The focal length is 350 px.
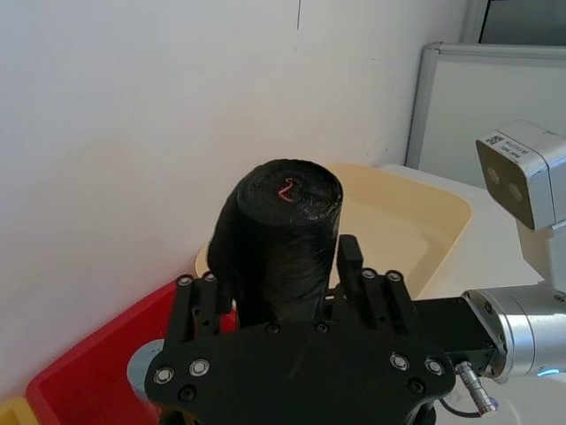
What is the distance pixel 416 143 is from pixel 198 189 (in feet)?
2.312

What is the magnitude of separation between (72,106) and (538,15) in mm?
1199

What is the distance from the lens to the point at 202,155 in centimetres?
40.2

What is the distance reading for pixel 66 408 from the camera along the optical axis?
33.5 cm

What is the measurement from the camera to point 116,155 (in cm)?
32.3

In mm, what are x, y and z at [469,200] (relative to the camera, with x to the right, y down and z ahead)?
(360, -26, 667)

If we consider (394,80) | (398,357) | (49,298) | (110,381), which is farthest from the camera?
(394,80)

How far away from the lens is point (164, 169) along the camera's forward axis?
368 mm

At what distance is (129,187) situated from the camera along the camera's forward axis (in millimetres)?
344

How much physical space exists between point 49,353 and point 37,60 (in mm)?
266

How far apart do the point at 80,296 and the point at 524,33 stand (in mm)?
1252

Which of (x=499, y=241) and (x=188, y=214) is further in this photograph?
(x=499, y=241)

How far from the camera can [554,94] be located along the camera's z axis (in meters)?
0.735

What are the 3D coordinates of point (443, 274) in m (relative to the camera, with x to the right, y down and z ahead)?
(0.228, 0.085, 0.489)

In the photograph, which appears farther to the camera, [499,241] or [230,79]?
[499,241]

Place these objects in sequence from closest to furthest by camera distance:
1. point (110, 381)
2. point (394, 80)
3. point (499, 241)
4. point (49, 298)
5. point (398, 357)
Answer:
point (398, 357) → point (49, 298) → point (110, 381) → point (499, 241) → point (394, 80)

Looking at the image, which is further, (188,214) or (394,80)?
(394,80)

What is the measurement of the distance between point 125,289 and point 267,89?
29.5 cm

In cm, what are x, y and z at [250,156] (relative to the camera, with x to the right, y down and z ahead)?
(-4.2, -7.7, 46.6)

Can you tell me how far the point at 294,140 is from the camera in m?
0.529

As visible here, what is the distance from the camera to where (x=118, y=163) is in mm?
327

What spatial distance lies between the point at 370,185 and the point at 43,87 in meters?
0.498

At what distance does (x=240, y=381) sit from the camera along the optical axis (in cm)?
10.4
